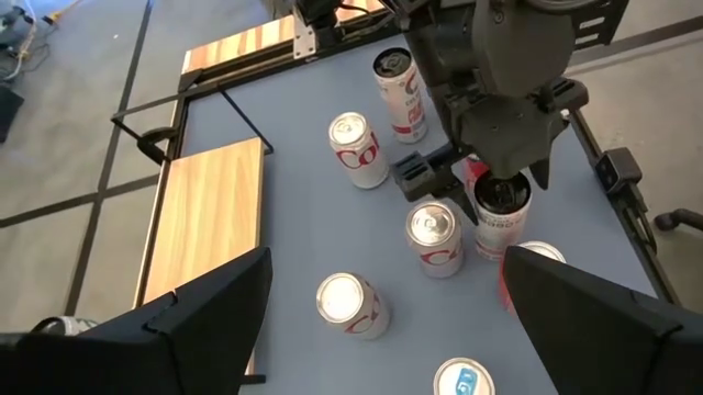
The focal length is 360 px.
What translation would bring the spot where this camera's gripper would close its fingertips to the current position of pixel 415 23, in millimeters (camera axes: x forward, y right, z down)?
(167, 38, -158)

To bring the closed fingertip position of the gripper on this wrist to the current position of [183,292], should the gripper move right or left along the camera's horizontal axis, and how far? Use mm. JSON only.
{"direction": "left", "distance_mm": 46}

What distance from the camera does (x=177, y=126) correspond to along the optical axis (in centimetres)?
79.7

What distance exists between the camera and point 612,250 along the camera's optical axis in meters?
0.442

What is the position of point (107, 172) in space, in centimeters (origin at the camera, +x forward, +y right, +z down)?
(199.5, -140.5, -15.9)

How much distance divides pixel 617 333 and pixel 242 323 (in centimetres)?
7.9

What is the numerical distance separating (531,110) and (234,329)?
285 mm

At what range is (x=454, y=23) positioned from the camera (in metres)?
0.243

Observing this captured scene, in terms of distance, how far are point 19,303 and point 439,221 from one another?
2251 mm

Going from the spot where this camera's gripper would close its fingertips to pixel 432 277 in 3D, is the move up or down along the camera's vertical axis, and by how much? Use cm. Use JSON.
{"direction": "down", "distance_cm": 8.5}

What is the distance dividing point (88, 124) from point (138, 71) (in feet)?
1.565

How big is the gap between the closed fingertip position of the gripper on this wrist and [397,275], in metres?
0.414

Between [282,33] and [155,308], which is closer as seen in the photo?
[155,308]

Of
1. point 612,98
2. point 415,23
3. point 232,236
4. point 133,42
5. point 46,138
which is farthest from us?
point 133,42

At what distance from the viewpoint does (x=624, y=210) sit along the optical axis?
450 mm

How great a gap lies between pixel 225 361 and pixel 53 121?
3.154 metres

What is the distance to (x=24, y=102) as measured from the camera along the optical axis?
8.673 feet

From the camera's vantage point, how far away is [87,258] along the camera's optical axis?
1733 millimetres

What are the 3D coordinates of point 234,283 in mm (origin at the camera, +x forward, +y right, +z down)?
(81, -27, 19)

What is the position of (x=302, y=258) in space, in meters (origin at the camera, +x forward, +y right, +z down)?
(0.567, -0.083, 0.092)

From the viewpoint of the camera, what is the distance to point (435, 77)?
0.977ft

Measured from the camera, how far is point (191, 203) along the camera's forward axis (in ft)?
2.067

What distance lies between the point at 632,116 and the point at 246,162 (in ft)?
4.746

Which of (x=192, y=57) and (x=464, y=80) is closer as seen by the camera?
(x=464, y=80)

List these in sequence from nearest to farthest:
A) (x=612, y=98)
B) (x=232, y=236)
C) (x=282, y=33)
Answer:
(x=232, y=236) < (x=282, y=33) < (x=612, y=98)

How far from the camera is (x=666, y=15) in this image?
1.488 metres

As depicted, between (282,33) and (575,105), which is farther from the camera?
(282,33)
